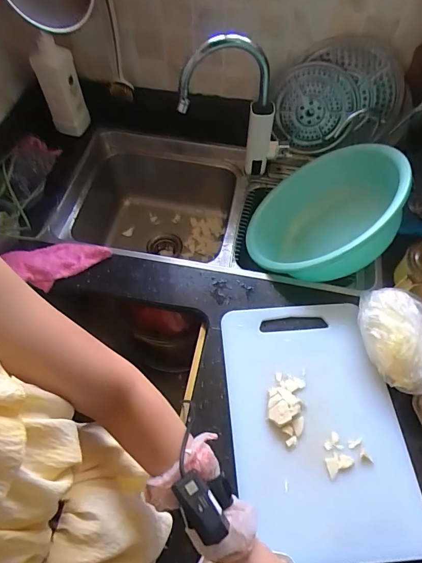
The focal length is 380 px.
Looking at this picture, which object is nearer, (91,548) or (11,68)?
(91,548)

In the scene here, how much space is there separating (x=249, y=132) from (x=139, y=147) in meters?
0.351

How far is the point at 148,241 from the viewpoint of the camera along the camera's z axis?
1.198 meters

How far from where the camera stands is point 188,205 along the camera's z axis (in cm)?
120.9

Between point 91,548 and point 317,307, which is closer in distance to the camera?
point 91,548

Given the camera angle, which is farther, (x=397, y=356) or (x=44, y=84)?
(x=44, y=84)

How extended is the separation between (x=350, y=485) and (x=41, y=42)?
1.136 metres

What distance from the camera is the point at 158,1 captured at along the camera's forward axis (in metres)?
0.818

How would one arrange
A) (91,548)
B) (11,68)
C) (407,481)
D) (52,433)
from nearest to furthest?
(52,433) < (91,548) < (407,481) < (11,68)

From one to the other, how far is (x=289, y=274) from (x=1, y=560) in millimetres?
670

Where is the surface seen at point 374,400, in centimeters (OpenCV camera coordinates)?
(29.6, 21.5, 68.8)

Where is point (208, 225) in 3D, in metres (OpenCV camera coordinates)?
(-0.008, -0.180, 1.218)

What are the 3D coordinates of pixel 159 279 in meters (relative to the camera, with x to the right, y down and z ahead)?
(-0.113, -0.005, 0.836)

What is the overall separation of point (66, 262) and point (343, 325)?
601 mm

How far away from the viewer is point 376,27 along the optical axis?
788mm

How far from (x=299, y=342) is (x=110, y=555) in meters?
0.477

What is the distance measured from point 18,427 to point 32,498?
0.064 meters

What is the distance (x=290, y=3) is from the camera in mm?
775

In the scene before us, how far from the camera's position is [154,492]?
425 mm

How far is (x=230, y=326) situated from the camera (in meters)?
0.769

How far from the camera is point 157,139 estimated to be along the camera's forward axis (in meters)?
1.075

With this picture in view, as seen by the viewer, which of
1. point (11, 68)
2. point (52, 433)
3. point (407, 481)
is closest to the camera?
point (52, 433)

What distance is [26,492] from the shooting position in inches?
11.41
